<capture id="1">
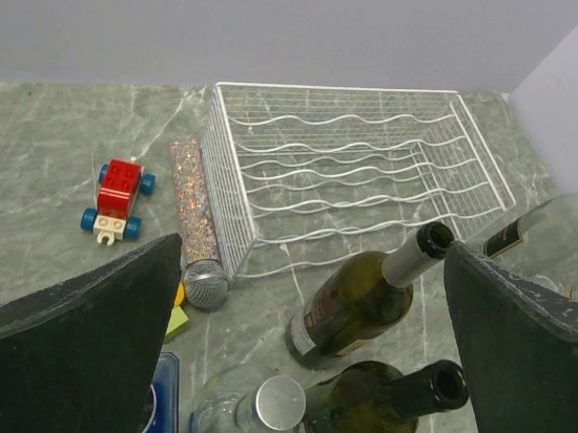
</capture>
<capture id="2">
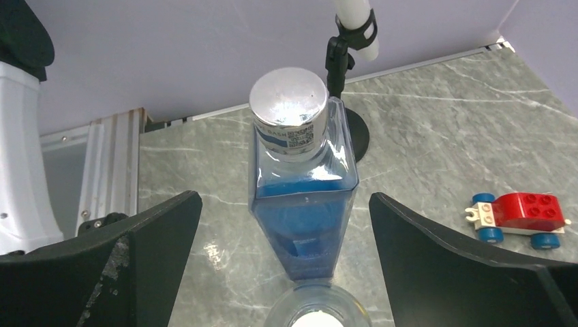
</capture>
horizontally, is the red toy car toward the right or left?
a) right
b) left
a
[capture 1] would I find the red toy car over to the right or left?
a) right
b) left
b
